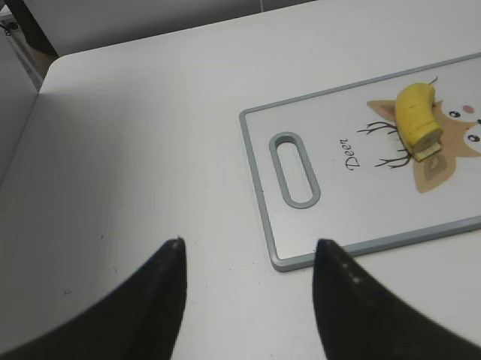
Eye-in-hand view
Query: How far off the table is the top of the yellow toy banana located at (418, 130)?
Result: Its top is 3.6cm up.
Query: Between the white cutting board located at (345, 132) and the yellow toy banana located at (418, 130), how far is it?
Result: The distance is about 7.7cm.
